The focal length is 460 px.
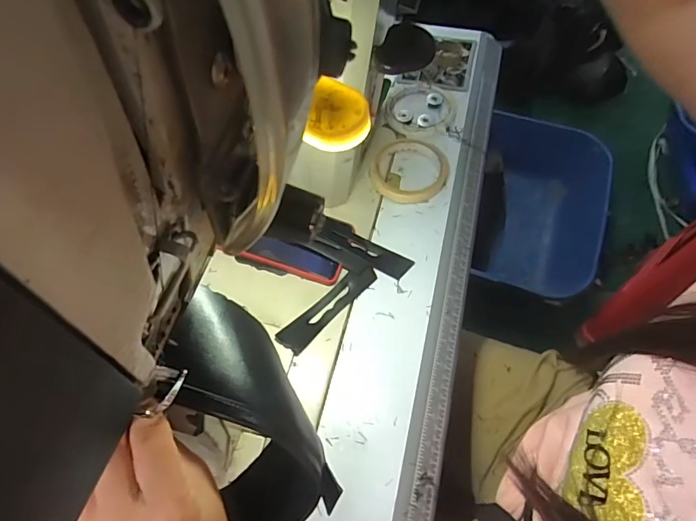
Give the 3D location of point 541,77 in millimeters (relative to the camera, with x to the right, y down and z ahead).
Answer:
(688, -650, 1634)

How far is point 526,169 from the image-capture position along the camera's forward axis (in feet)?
4.685

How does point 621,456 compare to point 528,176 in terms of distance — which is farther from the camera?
point 528,176

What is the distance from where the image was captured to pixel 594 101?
5.340 feet

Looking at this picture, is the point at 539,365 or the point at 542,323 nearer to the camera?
the point at 539,365

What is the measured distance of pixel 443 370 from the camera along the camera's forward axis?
17.99 inches

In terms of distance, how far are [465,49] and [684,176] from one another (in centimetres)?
129.1

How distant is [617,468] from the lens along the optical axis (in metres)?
0.270

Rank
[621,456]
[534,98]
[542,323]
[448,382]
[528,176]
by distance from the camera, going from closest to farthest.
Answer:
1. [621,456]
2. [448,382]
3. [542,323]
4. [528,176]
5. [534,98]

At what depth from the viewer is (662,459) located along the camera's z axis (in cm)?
25.7

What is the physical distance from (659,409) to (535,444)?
0.186 m

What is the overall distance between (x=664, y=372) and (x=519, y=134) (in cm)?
129.2

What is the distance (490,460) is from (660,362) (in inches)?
12.28

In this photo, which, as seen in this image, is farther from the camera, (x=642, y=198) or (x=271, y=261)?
(x=642, y=198)

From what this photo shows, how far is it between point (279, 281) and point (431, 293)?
0.160m

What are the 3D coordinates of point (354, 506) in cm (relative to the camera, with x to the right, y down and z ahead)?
(0.6, 20.6, 38.5)

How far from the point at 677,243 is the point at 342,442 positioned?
103.5 centimetres

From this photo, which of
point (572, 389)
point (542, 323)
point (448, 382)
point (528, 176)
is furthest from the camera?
point (528, 176)

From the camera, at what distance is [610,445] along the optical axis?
279mm

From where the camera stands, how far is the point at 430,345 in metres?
0.460

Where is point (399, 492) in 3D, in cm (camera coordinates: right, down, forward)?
(4.4, 19.7, 39.1)

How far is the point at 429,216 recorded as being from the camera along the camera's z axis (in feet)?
1.757

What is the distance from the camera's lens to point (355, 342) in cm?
46.2
